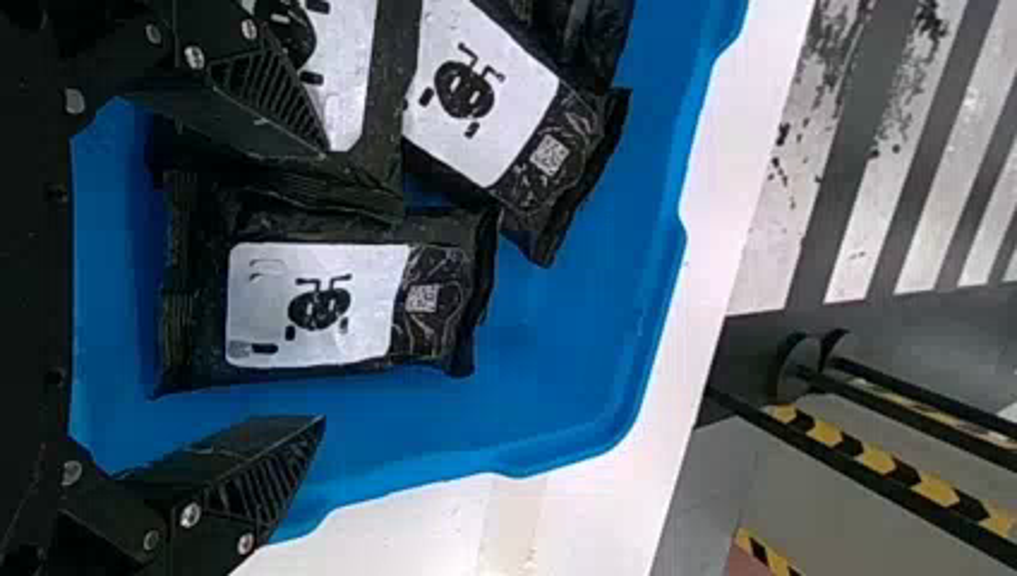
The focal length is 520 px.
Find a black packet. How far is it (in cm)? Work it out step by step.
Position in the image: (308, 294)
Endpoints: (164, 283), (487, 298)
Size in pixels = √((487 − 164)² + (298 − 283)²) = 323 px
Real size ≈ 12.5 cm
Depth = focal length × real size / size in pixels = 520 × 12.5 / 323 = 20.1 cm
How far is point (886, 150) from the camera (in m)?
2.13
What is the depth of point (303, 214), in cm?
18.7
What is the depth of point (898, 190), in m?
2.31
